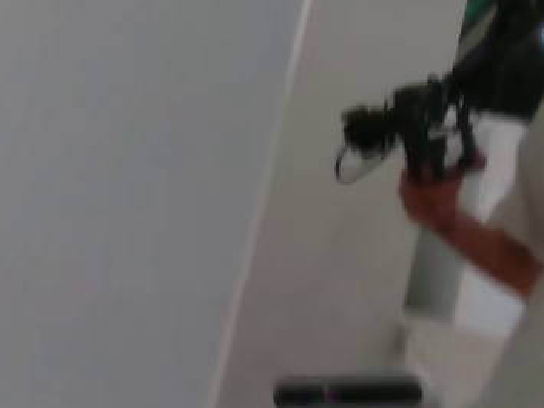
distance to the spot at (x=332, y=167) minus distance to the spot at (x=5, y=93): 1.110m
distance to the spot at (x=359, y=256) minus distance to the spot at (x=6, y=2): 1.075m
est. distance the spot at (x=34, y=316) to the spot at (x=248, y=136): 0.240m
